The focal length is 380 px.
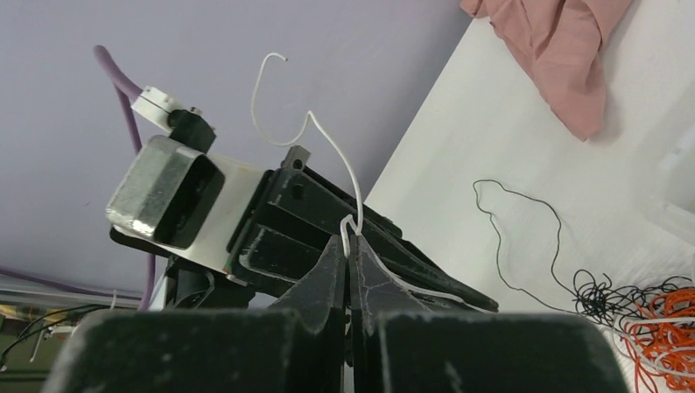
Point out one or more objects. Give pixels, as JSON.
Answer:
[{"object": "whitish strand", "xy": [357, 187]}]

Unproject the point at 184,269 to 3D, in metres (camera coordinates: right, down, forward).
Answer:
(-0.128, 0.057, 0.298)

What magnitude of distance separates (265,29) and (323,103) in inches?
6.01

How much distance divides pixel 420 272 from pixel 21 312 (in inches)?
28.52

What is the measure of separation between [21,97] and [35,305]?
1.114ft

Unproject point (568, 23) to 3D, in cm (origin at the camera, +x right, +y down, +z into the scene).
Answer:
(27.4, -21.5, 46.3)

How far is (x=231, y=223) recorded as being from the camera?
0.196 metres

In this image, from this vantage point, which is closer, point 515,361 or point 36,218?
point 515,361

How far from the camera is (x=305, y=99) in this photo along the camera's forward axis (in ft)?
2.124

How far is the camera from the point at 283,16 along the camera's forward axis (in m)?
0.570

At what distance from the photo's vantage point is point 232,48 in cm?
56.5

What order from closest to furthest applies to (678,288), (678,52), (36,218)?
1. (678,288)
2. (678,52)
3. (36,218)

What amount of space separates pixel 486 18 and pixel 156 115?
60.8cm

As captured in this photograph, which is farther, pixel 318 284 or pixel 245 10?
pixel 245 10

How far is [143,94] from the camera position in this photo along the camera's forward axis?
17.4 cm

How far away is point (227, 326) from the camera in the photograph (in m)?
0.033

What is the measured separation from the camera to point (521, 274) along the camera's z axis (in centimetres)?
45.7

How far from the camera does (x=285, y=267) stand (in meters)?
0.185
